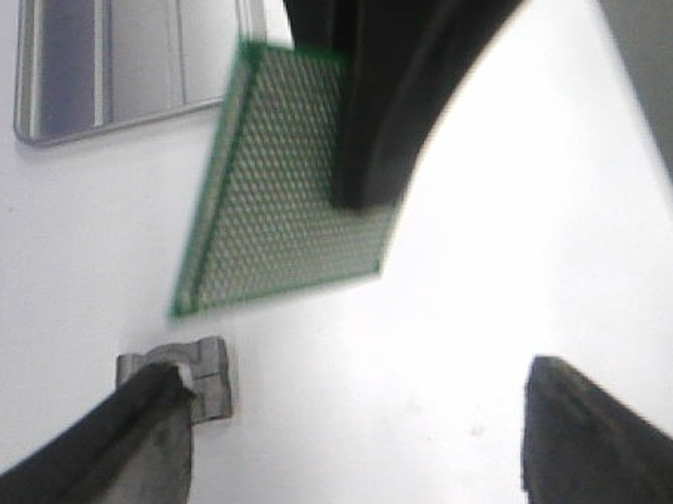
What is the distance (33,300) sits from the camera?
1.259 ft

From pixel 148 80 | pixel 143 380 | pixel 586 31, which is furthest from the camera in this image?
pixel 148 80

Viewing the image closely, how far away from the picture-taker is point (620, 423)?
93mm

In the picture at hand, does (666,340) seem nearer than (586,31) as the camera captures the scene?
Yes

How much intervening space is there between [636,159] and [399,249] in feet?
0.385

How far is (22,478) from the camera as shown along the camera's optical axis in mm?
82

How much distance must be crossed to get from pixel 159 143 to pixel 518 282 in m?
0.209

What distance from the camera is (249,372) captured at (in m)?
0.341

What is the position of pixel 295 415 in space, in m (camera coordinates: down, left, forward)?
(0.074, 0.018, 0.329)

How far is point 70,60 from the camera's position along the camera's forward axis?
17.28 inches

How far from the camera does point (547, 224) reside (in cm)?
33.5

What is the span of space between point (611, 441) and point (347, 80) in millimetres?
89

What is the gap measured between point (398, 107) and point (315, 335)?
20.7 centimetres

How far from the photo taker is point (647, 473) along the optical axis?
81 millimetres

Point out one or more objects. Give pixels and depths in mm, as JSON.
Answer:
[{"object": "board", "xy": [279, 180], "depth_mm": 145}]

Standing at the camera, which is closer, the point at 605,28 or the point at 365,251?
the point at 365,251

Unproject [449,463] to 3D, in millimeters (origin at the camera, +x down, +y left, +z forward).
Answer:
(88, -47, 306)

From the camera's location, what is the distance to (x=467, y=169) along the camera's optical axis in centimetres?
35.5
